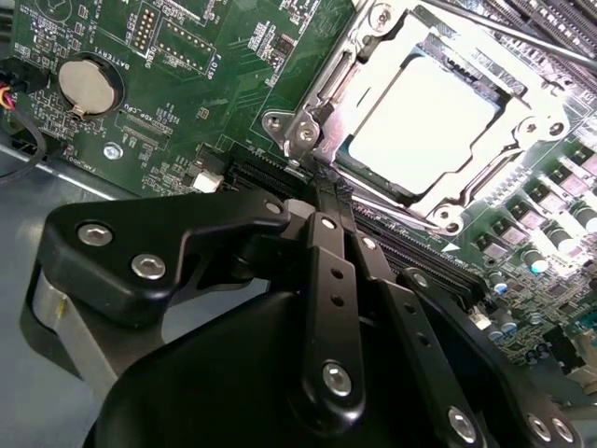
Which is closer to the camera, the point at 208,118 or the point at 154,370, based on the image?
the point at 154,370

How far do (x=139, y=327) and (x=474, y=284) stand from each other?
0.16 metres

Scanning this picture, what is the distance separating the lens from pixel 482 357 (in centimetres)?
9.1

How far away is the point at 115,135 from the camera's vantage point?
5.96 inches

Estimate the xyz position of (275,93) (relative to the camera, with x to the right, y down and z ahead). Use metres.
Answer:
(-0.008, -0.048, 0.139)

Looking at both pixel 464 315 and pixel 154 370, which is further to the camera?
pixel 464 315

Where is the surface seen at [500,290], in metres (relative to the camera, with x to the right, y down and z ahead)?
(0.100, 0.034, 0.180)

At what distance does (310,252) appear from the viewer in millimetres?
98

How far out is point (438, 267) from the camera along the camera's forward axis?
18.0 centimetres

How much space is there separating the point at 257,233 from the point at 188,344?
0.143ft

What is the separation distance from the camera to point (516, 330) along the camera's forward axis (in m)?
0.21

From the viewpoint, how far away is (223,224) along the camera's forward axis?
0.09m

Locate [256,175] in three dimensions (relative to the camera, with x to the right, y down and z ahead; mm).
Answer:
(-17, -20, 154)

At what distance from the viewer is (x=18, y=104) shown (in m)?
0.14

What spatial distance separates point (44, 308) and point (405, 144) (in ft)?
0.40

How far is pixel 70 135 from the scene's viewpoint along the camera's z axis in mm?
152

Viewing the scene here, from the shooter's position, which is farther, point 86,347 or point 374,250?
point 374,250

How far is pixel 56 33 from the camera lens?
0.13 metres

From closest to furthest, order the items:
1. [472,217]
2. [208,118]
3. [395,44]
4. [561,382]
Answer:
[395,44]
[208,118]
[472,217]
[561,382]

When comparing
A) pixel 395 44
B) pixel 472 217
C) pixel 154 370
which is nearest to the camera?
pixel 154 370

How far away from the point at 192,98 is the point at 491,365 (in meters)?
0.13

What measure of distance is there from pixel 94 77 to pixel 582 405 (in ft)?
0.89

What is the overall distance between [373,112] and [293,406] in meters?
0.10
